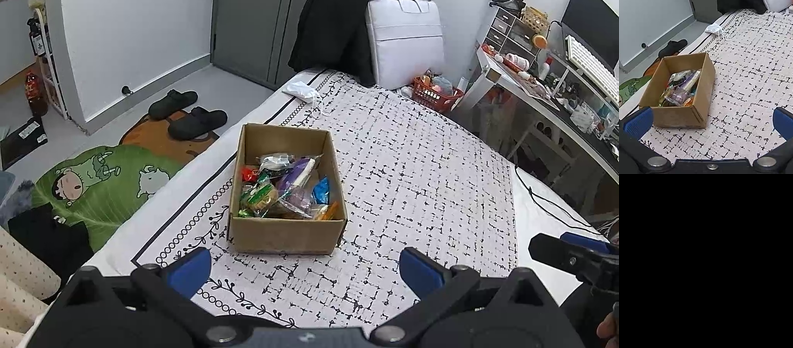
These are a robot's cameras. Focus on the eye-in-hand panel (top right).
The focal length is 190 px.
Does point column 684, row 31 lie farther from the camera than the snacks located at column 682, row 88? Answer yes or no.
yes

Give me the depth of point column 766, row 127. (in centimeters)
40.6 cm or so.

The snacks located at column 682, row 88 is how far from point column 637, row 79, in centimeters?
They're about 104.0 cm apart.

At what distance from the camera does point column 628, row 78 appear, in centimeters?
About 145.2 cm.

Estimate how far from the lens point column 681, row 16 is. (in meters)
About 1.736 m.

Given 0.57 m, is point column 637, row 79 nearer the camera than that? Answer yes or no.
no

